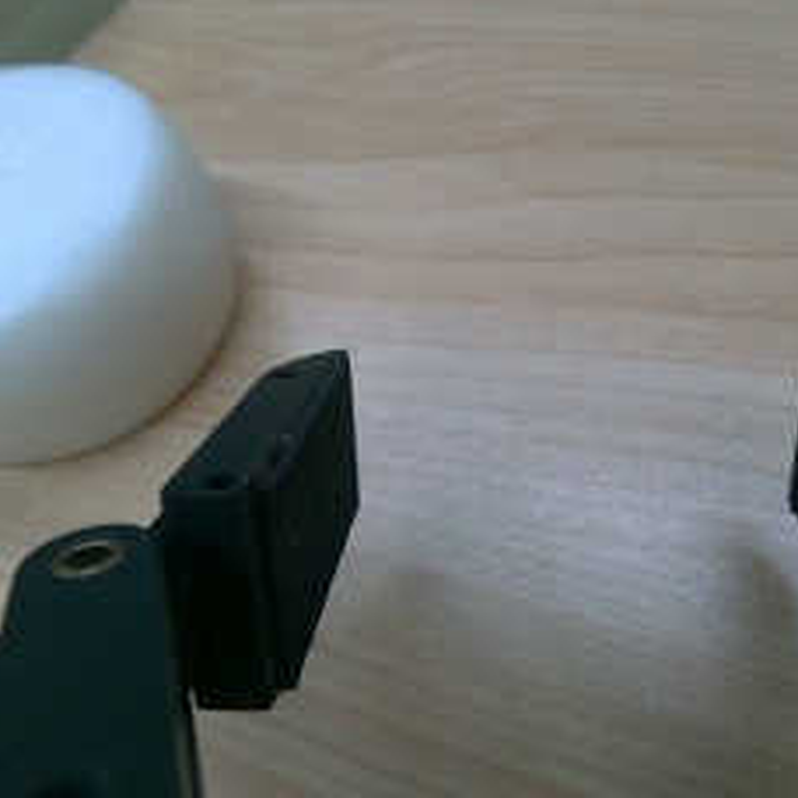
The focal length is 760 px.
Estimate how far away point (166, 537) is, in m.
0.067
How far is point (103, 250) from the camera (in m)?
0.107
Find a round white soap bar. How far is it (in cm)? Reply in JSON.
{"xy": [5, 253], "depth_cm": 10.6}
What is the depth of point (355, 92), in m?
0.177
